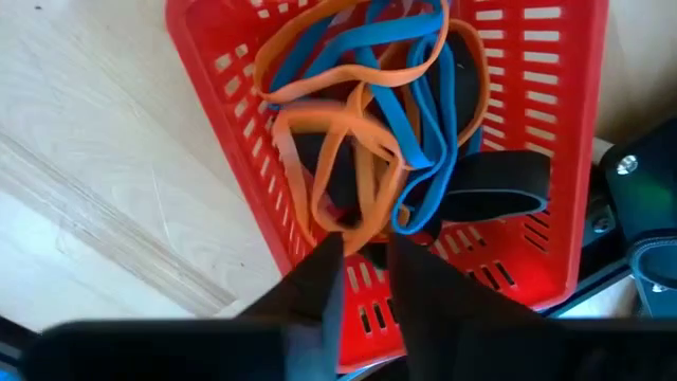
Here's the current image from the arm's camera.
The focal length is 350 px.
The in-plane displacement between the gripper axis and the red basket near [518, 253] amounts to 77 millimeters to the right and 31 millimeters down.
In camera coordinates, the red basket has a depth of 165 millimeters.
